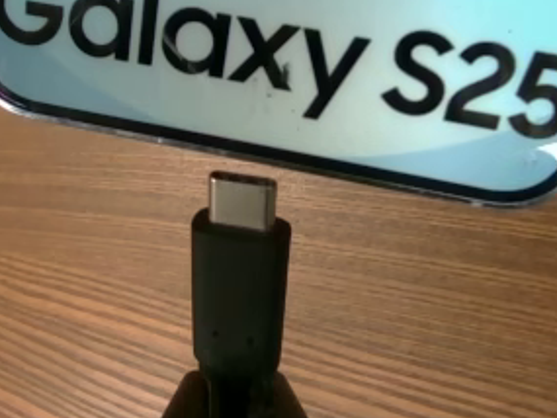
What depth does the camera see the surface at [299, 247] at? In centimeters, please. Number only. 29.9
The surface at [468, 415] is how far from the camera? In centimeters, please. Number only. 26.9
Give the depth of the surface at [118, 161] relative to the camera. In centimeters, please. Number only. 34.7
